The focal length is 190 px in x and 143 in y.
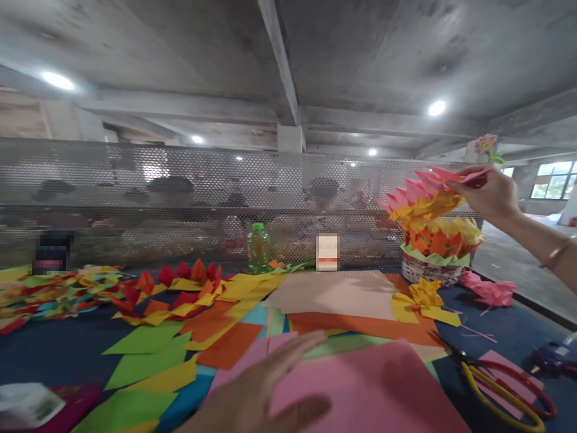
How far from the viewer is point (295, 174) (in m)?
4.61

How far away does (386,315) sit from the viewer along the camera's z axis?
1.183 feet

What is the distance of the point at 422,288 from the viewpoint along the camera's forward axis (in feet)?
1.32

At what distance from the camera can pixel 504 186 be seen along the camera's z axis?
20.1 cm

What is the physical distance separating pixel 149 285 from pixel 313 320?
422mm

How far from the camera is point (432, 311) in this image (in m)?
0.35

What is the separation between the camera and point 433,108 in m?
3.10

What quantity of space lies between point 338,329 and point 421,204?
1.142ft

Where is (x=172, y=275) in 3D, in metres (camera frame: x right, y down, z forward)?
(-0.288, 0.205, 0.596)

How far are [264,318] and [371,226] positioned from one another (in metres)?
1.26

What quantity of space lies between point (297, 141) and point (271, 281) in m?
4.35

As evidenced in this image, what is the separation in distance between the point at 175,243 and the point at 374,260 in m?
0.82

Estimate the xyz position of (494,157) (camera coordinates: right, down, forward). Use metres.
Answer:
(0.679, -0.264, 0.472)

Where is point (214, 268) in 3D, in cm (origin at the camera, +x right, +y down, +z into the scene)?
(-19.2, 19.2, 59.7)

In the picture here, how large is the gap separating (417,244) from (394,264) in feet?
0.82

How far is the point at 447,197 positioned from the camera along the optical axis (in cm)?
28.3

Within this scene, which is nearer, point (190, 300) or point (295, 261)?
point (190, 300)

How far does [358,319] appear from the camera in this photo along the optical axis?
0.36 metres

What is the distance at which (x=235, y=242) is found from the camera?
856mm
